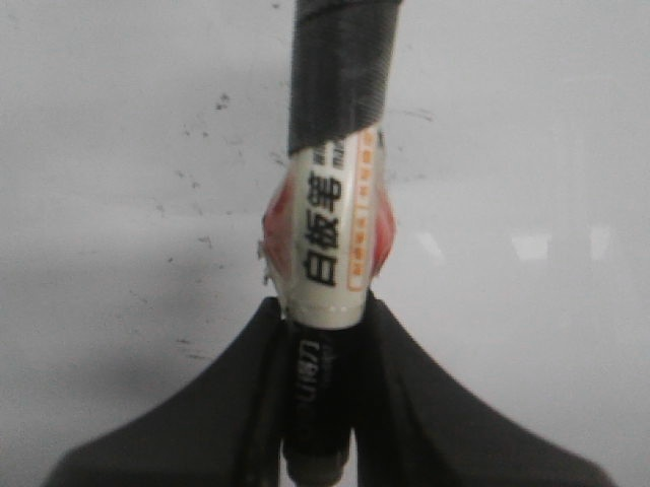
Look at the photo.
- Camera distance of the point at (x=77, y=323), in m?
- 0.257 metres
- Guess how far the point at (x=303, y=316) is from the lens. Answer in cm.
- 10.1 centimetres
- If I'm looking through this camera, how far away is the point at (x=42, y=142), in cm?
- 19.9 centimetres
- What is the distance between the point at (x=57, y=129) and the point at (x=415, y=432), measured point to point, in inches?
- 7.3 inches
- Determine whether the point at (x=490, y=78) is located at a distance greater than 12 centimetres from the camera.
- Yes
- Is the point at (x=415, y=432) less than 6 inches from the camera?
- Yes
